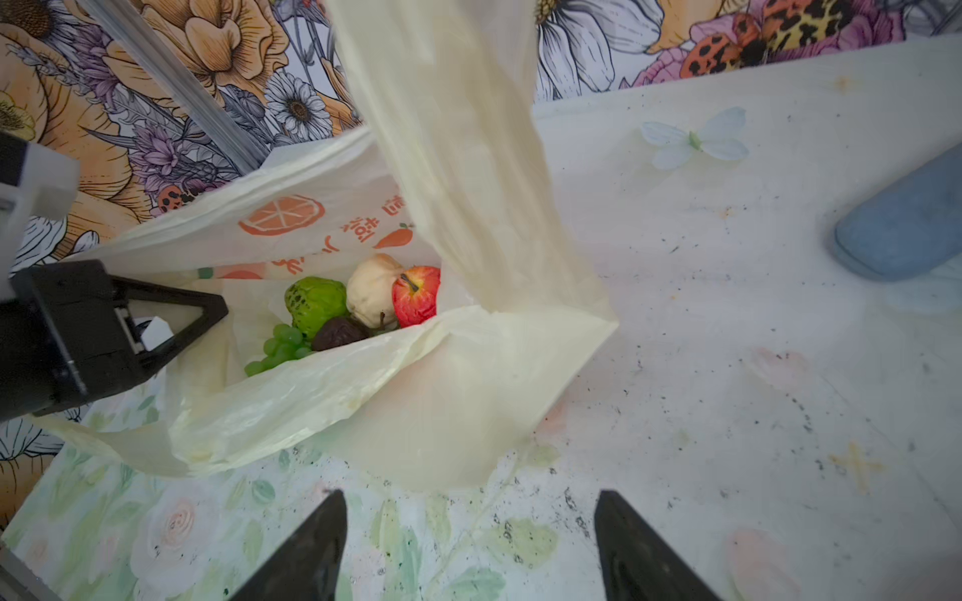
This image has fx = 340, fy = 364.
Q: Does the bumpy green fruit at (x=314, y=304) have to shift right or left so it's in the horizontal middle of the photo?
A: right
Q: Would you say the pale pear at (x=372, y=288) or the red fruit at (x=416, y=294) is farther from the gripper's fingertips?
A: the pale pear
